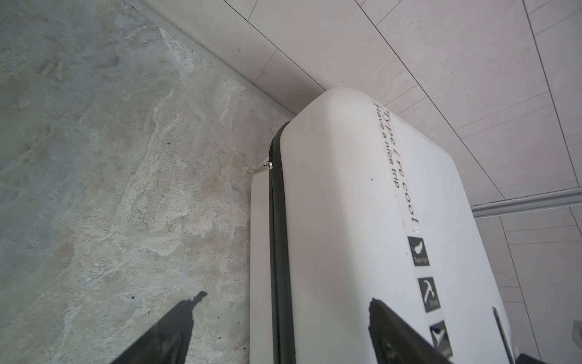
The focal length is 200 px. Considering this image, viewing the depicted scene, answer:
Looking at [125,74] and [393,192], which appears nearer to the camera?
[393,192]

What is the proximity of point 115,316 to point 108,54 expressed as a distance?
0.295 m

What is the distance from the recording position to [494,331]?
208 millimetres

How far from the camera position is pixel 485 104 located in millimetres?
390

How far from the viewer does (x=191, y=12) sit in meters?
0.328

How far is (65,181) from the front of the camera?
210mm

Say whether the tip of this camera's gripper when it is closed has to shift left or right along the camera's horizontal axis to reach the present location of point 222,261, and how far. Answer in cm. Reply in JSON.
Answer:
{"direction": "left", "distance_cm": 8.2}

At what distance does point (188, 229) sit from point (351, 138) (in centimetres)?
22.2

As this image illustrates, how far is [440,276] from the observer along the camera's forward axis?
0.175 m

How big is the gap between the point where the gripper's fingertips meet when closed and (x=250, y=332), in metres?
0.214

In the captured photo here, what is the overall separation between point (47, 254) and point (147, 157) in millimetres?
127

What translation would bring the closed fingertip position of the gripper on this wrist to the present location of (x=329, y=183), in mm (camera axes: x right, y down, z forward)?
(38, -57, 69)

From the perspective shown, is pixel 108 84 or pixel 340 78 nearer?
pixel 108 84

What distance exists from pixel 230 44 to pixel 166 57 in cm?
11.0

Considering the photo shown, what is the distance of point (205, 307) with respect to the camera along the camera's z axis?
10.06 inches

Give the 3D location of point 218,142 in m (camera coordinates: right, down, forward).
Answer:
(-0.101, -0.072, 0.320)

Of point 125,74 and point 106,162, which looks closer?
point 106,162

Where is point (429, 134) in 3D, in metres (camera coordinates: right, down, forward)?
(0.335, -0.123, 0.463)

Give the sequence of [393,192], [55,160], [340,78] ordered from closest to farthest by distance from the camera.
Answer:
[393,192] < [55,160] < [340,78]

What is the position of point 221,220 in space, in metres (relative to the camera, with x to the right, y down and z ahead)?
(-0.088, 0.038, 0.294)

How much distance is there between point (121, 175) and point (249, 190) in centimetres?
16.5

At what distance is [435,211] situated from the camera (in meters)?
0.209

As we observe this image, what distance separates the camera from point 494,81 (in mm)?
352

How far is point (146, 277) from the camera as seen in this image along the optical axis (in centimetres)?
22.9

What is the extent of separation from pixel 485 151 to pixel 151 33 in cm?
71.8

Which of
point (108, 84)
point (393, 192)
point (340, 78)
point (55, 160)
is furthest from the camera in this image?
point (340, 78)

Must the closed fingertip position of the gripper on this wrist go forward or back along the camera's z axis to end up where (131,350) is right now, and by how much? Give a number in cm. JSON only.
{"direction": "back", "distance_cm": 3.0}
